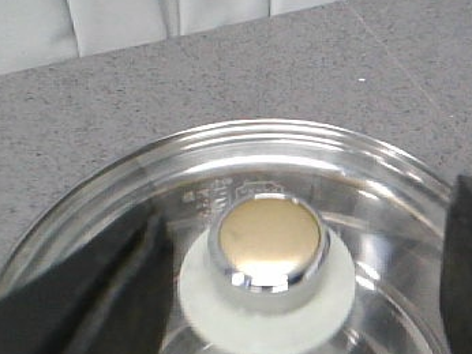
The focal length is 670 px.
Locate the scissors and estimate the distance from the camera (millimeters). I don't see the scissors anywhere in the frame.
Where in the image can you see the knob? (270, 245)
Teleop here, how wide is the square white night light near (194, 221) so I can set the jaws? There isn't a square white night light in this view.
